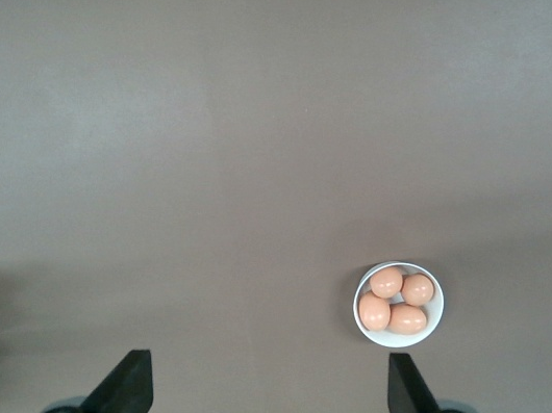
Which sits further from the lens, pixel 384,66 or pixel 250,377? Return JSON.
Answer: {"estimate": "pixel 250,377"}
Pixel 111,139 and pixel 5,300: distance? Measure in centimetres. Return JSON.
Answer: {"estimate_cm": 28.8}
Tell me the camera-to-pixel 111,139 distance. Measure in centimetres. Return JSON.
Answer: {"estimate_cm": 55.4}
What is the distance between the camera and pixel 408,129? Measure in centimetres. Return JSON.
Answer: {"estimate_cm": 52.3}
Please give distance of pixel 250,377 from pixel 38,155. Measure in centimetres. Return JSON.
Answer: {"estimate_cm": 43.1}
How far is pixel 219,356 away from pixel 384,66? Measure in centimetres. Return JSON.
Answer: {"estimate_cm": 46.6}
